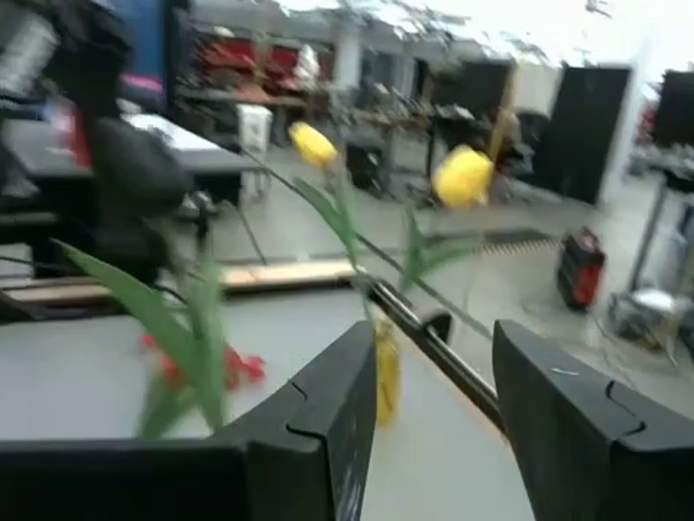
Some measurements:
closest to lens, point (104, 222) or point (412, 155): point (104, 222)
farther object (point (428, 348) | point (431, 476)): point (428, 348)
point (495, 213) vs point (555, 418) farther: point (495, 213)
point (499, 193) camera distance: 6.504m
